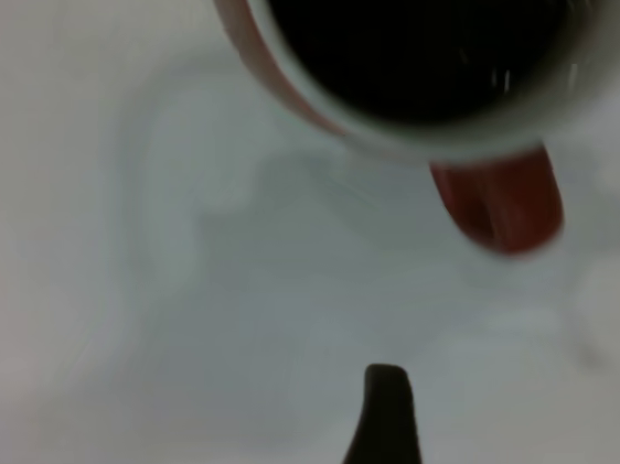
Q: At what distance from the camera does pixel (217, 146) appear, in inches? Tell me briefly.
A: About 9.0 inches.
Q: Which is nearer to us in this shot, pixel (363, 180) or pixel (579, 384)? Answer in a sentence.
A: Pixel (363, 180) is nearer.
Q: Which is nearer in depth, pixel (263, 164) or pixel (439, 358)? Tell me briefly.
A: Pixel (263, 164), by the look of it.
Q: From the camera, how far is the coffee near (420, 25), in inches? Answer in a sentence.
A: That's 8.5 inches.
